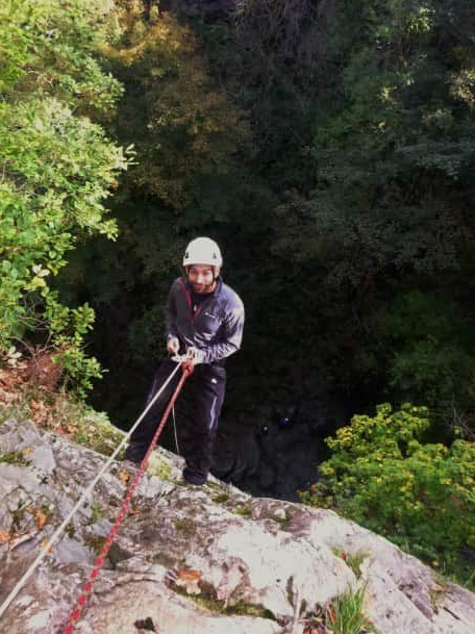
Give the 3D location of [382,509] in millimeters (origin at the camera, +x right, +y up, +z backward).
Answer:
(1829, -2427, -6155)

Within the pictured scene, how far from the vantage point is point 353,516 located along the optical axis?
6.25 meters

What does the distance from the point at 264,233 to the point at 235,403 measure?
5.07m

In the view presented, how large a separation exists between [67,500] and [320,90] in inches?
652

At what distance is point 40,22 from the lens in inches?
211

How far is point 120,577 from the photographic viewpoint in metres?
2.27

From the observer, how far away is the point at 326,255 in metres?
12.9

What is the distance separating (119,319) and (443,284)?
9183mm

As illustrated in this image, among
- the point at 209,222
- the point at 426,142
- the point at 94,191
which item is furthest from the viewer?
the point at 209,222

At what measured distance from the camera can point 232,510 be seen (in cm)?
329

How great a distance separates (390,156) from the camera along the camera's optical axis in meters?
10.9

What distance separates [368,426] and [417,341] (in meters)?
5.17

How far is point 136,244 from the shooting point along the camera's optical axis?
1334 centimetres

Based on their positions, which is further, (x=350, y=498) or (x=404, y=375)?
(x=404, y=375)

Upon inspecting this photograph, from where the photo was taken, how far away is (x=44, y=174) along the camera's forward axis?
16.6 ft

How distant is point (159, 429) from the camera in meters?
3.20

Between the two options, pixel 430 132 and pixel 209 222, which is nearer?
pixel 430 132

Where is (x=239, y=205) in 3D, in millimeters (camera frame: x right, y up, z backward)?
(41, 3146, -13603)

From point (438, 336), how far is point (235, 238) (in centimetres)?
627

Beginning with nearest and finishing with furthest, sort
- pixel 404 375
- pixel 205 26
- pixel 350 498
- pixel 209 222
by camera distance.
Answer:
pixel 350 498 < pixel 404 375 < pixel 209 222 < pixel 205 26

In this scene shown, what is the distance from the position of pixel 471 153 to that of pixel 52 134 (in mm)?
7392

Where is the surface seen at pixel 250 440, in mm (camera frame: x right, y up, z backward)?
(355, -3407, -13358)

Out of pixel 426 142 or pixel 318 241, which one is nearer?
pixel 426 142
